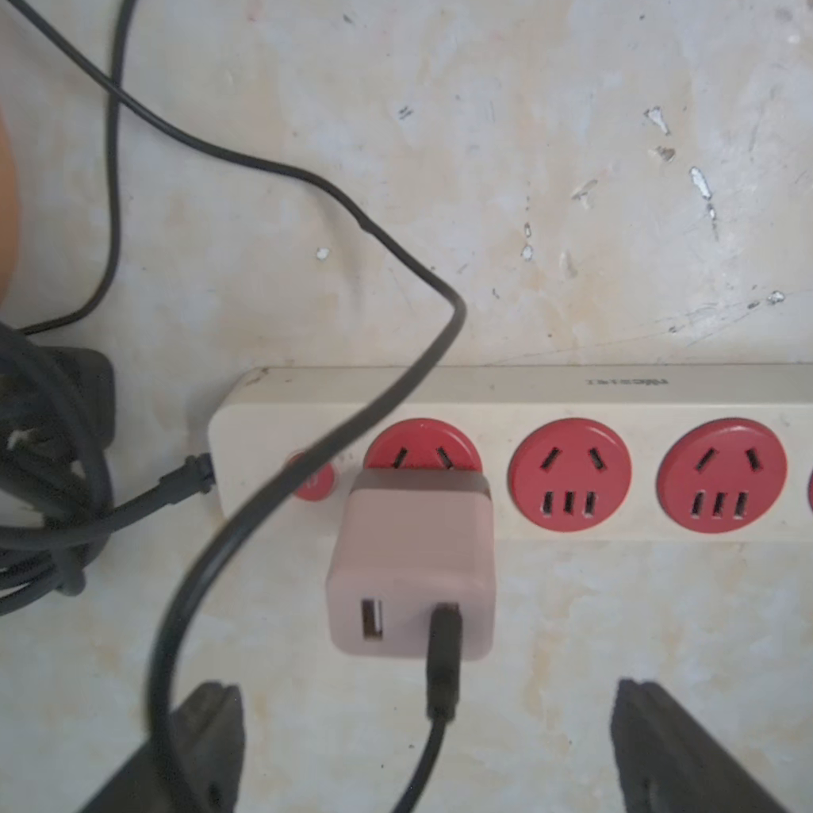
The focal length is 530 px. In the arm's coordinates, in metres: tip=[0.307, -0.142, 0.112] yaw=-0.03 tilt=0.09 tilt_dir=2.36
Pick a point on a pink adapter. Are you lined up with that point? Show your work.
Pink adapter: at (411, 560)
Spot straight below the gripper: (422, 557)
Gap right in the picture ≈ -0.003 m
Gap up in the picture ≈ 0.000 m
Picture right, in the arm's axes = (cos(yaw), sin(yaw)) = (cos(-0.03), sin(-0.03)) = (1.000, -0.030)
Picture up, in the arm's axes = (-sin(yaw), cos(yaw)) = (0.030, 1.000)
Move = gap right × picture right + gap up × picture up = -0.003 × (1.000, -0.030) + 0.000 × (0.030, 1.000) = (-0.003, 0.000) m
New position = tip + move = (0.307, -0.142) + (-0.003, 0.000) = (0.304, -0.142) m
Length of the move = √((-0.003)² + 0.000²) = 0.003 m
Lined up (within 0.02 m)? 0.003 < 0.02, so yes
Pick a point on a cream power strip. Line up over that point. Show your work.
Cream power strip: at (661, 393)
Spot straight below the gripper: (422, 557)
Gap right in the picture ≈ 0.069 m
Gap up in the picture ≈ 0.021 m
Picture right, in the arm's axes = (cos(yaw), sin(yaw)) = (cos(-0.03), sin(-0.03)) = (1.000, -0.030)
Picture up, in the arm's axes = (-sin(yaw), cos(yaw)) = (0.030, 1.000)
Move = gap right × picture right + gap up × picture up = 0.069 × (1.000, -0.030) + 0.021 × (0.030, 1.000) = (0.070, 0.019) m
New position = tip + move = (0.307, -0.142) + (0.070, 0.019) = (0.377, -0.123) m
Length of the move = √(0.070² + 0.019²) = 0.073 m
Lined up before the move (within 0.02 m)? 0.073 ≥ 0.02, so no
